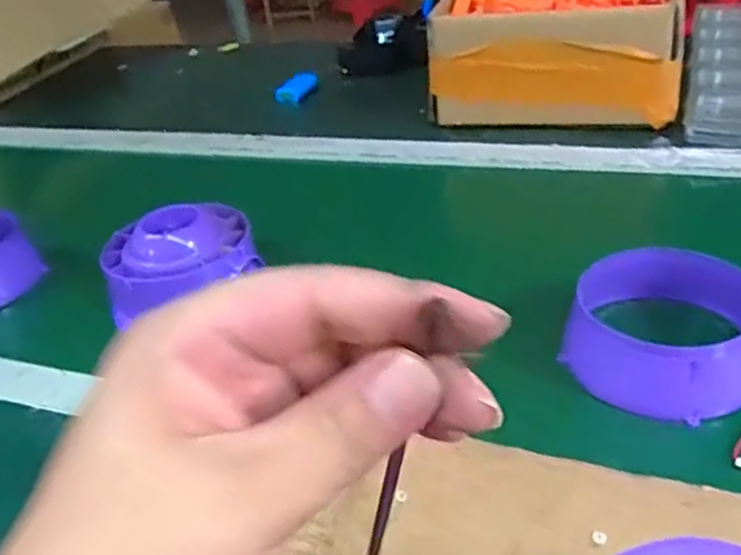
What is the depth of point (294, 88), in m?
0.990
